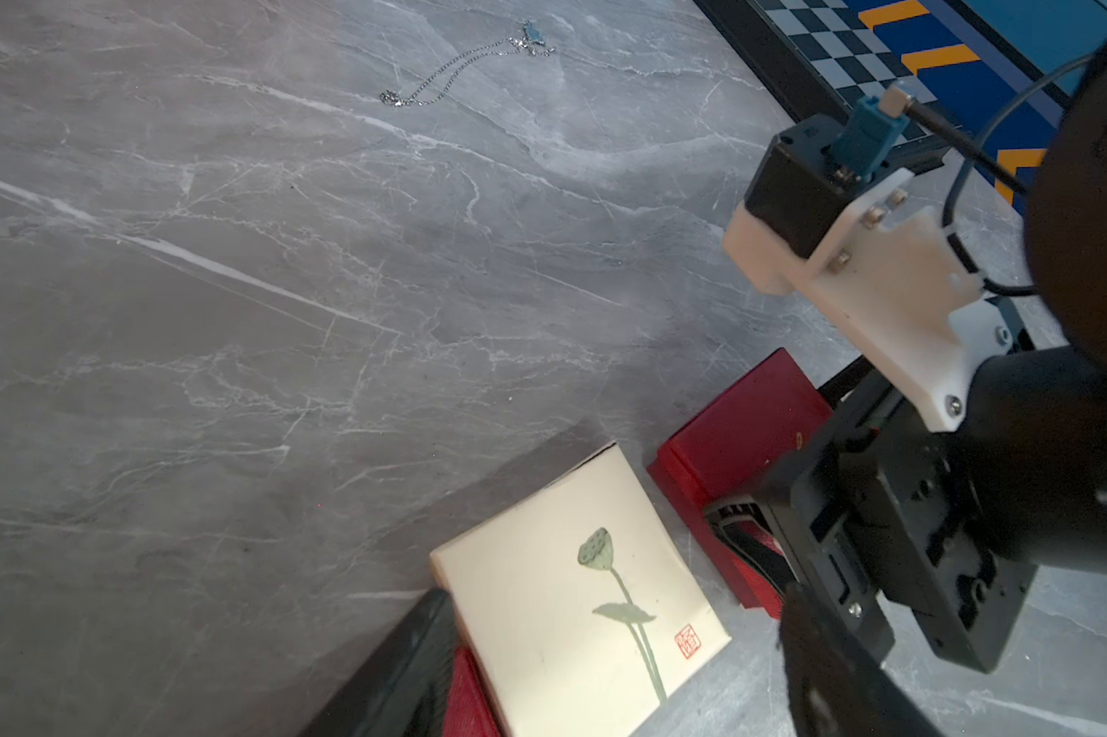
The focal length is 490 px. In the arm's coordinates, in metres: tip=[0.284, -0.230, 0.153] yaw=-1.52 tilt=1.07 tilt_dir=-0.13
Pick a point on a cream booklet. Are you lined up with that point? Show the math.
Cream booklet: at (585, 617)
Where the gripper would land if it went straight down: (534, 637)
Gap right in the picture ≈ 0.019 m
Gap up in the picture ≈ 0.006 m
Picture right, in the arm's axes = (cos(yaw), sin(yaw)) = (cos(-1.52), sin(-1.52)) = (0.051, -0.999)
Picture up, in the arm's axes = (-sin(yaw), cos(yaw)) = (0.999, 0.051)
Move = gap right * picture right + gap up * picture up = 0.019 * (0.051, -0.999) + 0.006 * (0.999, 0.051) = (0.007, -0.019) m
Goal = tip + move = (0.284, -0.230) + (0.007, -0.019) = (0.291, -0.249) m
Distance to move = sqrt(0.007^2 + (-0.019)^2) = 0.02025 m
Lined up (within 0.02 m)? 0.02025 >= 0.02, so no
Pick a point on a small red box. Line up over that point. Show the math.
Small red box: at (735, 429)
Where the gripper would land if it went straight down: (534, 637)
Gap right in the picture ≈ 0.089 m
Gap up in the picture ≈ 0.083 m
Picture right, in the arm's axes = (cos(yaw), sin(yaw)) = (cos(-1.52), sin(-1.52)) = (0.051, -0.999)
Picture up, in the arm's axes = (-sin(yaw), cos(yaw)) = (0.999, 0.051)
Move = gap right * picture right + gap up * picture up = 0.089 * (0.051, -0.999) + 0.083 * (0.999, 0.051) = (0.087, -0.085) m
Goal = tip + move = (0.284, -0.230) + (0.087, -0.085) = (0.371, -0.315) m
Distance to move = sqrt(0.087^2 + (-0.085)^2) = 0.122 m
Already lined up (within 0.02 m)? 0.122 >= 0.02, so no
